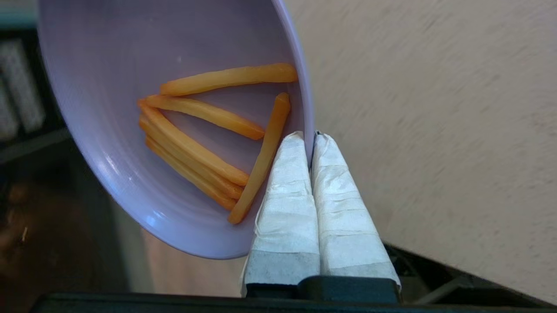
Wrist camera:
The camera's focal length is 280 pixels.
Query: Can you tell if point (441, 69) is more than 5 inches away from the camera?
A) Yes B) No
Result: A) Yes
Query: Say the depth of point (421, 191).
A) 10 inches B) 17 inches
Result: A) 10 inches
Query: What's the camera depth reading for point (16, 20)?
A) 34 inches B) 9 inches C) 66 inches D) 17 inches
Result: B) 9 inches
